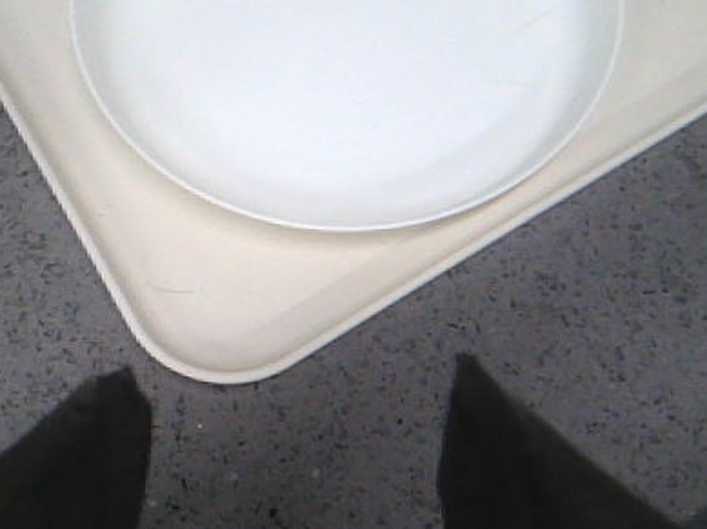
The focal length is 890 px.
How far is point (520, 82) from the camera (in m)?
0.31
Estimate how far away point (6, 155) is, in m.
0.30
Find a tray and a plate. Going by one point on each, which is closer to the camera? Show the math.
Tray: pixel (228, 295), depth ~ 27.8 cm
Plate: pixel (344, 35), depth ~ 31.5 cm
Compare the depths: 27.8 < 31.5
Answer: tray
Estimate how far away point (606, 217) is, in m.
0.29
